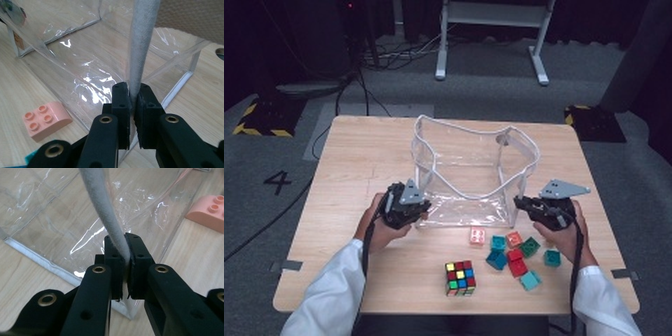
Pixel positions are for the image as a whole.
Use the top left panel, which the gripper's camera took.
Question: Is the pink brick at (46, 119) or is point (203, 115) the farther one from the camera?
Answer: point (203, 115)

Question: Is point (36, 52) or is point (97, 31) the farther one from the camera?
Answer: point (97, 31)

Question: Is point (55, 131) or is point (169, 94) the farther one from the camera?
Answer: point (169, 94)

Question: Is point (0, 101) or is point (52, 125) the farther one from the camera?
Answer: point (0, 101)

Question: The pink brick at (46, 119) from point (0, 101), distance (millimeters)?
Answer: 85

